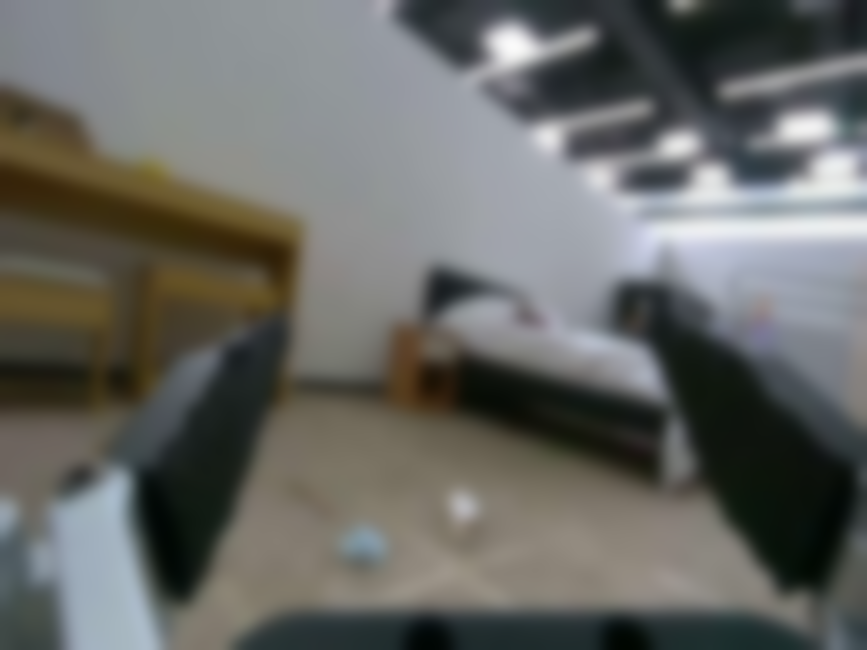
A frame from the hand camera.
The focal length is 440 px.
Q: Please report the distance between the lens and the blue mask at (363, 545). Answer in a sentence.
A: From the viewpoint of this photo, the blue mask at (363, 545) is 1073 millimetres away.
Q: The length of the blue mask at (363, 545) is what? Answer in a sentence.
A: The object referred to as the blue mask at (363, 545) is roughly 119 millimetres long.
